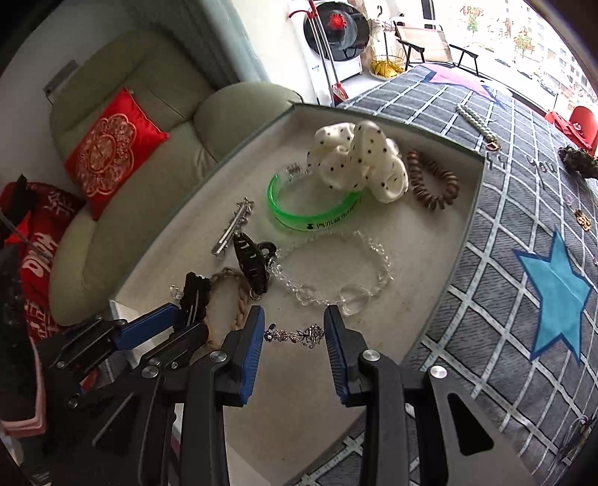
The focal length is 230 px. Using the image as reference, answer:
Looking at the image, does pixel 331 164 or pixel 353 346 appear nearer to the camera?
pixel 353 346

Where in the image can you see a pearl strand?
(477, 122)

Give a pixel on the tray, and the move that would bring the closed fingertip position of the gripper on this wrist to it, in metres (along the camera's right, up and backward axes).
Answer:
(441, 243), offset (0.105, 0.045, -0.010)

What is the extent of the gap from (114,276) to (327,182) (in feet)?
1.917

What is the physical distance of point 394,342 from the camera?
122mm

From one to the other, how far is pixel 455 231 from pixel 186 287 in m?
0.206

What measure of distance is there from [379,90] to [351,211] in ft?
0.815

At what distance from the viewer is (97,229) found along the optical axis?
1.736ft

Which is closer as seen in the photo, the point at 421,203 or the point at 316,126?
the point at 421,203

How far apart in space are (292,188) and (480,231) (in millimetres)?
163

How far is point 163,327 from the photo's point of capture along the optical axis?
14.8 centimetres

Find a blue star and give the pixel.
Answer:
(557, 292)

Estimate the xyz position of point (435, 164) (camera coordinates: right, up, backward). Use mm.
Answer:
(121, 77, -156)

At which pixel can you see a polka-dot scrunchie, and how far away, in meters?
(358,160), 0.134 meters

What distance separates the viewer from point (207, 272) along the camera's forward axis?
18.3 centimetres

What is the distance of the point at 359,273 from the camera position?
0.483 feet

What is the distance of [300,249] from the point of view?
0.168 meters

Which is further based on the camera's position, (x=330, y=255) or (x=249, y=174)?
(x=249, y=174)

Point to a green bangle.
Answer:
[314,217]

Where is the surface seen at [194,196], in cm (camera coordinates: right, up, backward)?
(-9.3, 5.5, -19.8)

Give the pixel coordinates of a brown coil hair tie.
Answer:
(433,184)

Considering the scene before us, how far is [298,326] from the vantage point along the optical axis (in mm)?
143

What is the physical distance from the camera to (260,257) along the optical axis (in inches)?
5.95
